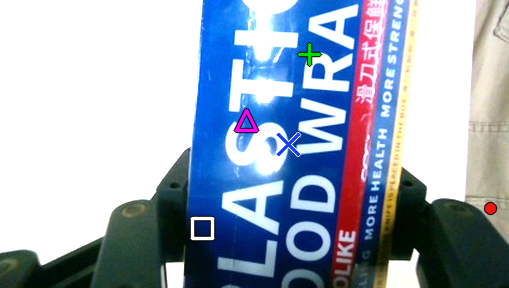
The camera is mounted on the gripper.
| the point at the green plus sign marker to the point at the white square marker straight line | 0.053 m. |
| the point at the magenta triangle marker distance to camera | 0.066 m. |
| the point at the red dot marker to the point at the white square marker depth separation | 0.177 m. |
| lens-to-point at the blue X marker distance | 0.065 m. |
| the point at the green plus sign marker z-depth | 0.063 m. |
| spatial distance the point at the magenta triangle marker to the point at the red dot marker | 0.300 m. |
